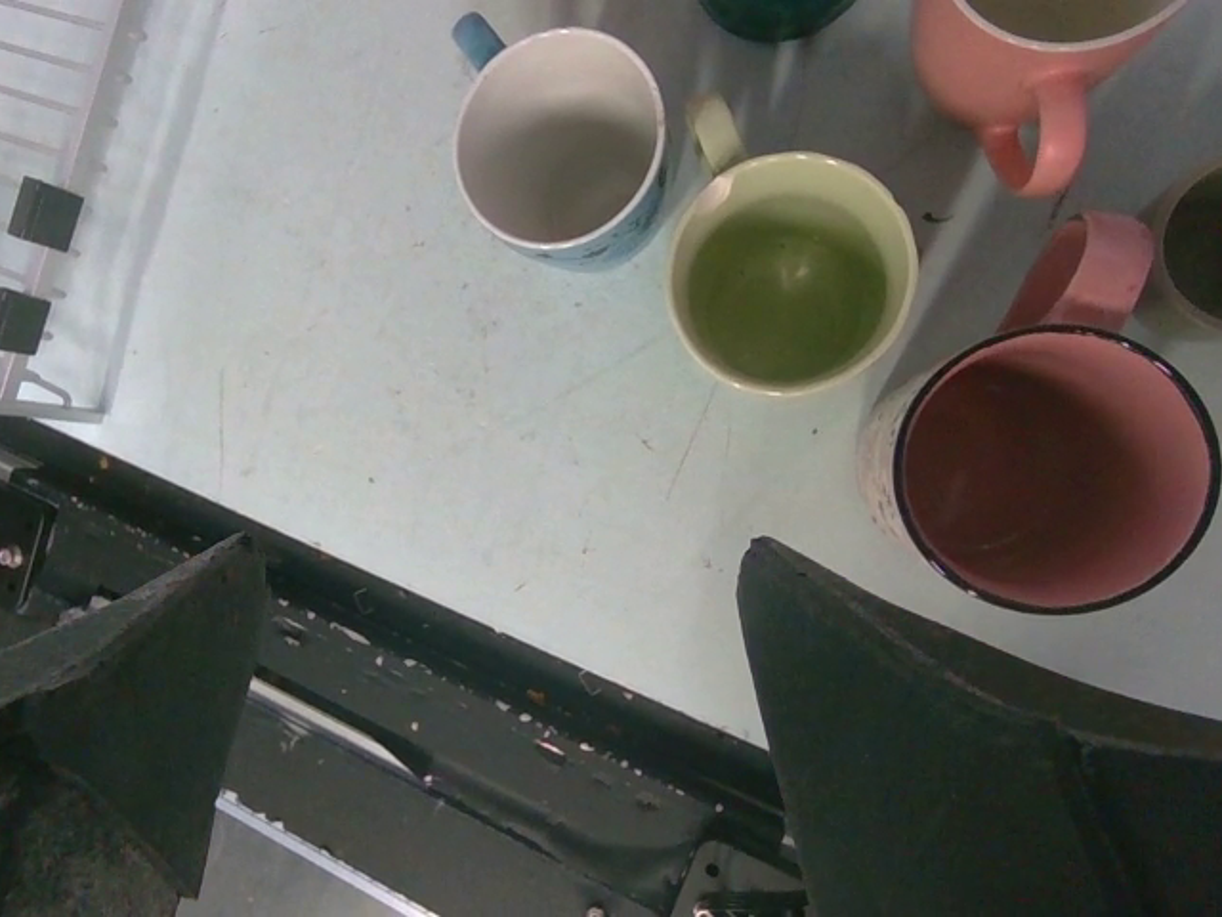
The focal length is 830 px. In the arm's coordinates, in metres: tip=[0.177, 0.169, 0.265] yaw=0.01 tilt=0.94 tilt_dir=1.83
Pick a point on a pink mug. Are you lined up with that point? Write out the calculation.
Pink mug: at (1039, 457)
Where the gripper would land if it went straight down: (673, 499)
Offset right in the picture ≈ 0.153 m
Offset up in the picture ≈ 0.020 m
Picture right, in the arm's axes = (cos(yaw), sin(yaw)) = (cos(0.01), sin(0.01)) = (1.000, 0.010)
Picture up, in the arm's axes = (-sin(yaw), cos(yaw)) = (-0.010, 1.000)
Move = offset right × picture right + offset up × picture up = 0.153 × (1.000, 0.010) + 0.020 × (-0.010, 1.000) = (0.153, 0.022) m
Goal = tip + move = (0.177, 0.169) + (0.153, 0.022) = (0.330, 0.191) m
Distance to move = √(0.153² + 0.022²) = 0.155 m
Lined up (within 0.02 m)? 0.155 ≥ 0.02, so no
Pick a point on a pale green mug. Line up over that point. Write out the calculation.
Pale green mug: at (791, 249)
Where the gripper would land if it went straight down: (673, 499)
Offset right in the picture ≈ 0.054 m
Offset up in the picture ≈ 0.114 m
Picture right, in the arm's axes = (cos(yaw), sin(yaw)) = (cos(0.01), sin(0.01)) = (1.000, 0.010)
Picture up, in the arm's axes = (-sin(yaw), cos(yaw)) = (-0.010, 1.000)
Move = offset right × picture right + offset up × picture up = 0.054 × (1.000, 0.010) + 0.114 × (-0.010, 1.000) = (0.053, 0.115) m
Goal = tip + move = (0.177, 0.169) + (0.053, 0.115) = (0.230, 0.284) m
Distance to move = √(0.053² + 0.115²) = 0.127 m
Lined up before moving (within 0.02 m)? 0.127 ≥ 0.02, so no
